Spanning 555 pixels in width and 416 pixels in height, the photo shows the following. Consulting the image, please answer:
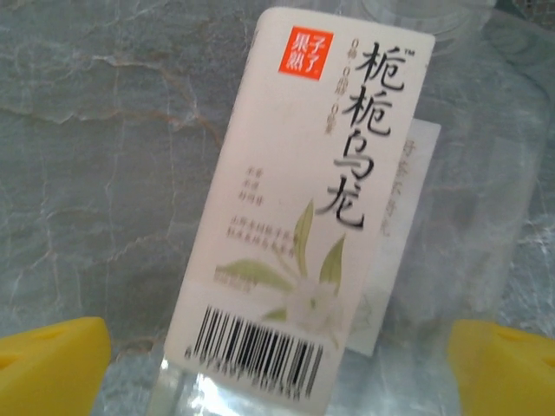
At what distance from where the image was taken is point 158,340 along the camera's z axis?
0.117m

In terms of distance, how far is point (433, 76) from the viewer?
117 millimetres

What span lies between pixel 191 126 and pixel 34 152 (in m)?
0.056

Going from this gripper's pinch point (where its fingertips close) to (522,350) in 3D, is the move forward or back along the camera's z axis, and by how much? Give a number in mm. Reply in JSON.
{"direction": "back", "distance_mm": 20}

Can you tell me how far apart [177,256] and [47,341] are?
48mm

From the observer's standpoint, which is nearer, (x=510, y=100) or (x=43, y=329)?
(x=43, y=329)

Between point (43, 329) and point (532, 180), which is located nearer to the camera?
point (43, 329)

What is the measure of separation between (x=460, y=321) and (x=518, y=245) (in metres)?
0.033

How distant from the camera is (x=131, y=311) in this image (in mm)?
117

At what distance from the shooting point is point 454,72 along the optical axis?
4.59 inches

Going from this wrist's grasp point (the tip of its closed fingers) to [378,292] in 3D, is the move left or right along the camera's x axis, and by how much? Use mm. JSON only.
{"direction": "right", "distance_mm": 35}

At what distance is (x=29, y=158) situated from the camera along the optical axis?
0.118 metres

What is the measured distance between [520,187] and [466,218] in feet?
0.072

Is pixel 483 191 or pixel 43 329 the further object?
pixel 483 191

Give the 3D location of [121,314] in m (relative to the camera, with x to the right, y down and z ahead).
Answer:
(-0.052, 0.036, 0.117)

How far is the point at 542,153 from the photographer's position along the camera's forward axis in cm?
11.7

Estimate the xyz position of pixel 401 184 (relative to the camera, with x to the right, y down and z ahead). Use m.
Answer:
(0.044, -0.008, 0.117)

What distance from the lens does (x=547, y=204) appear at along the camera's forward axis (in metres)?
0.117

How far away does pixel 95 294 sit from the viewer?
117 millimetres

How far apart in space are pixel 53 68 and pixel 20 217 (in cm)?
5.3

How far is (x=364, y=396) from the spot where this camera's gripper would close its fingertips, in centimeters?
4.8

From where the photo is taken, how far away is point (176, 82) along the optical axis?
0.118 metres

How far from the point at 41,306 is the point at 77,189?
0.043 meters

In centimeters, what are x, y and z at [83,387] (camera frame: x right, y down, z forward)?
(-4.5, 4.3, 8.1)

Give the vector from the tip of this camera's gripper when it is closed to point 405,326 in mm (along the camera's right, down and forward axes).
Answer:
(44, 6, 23)
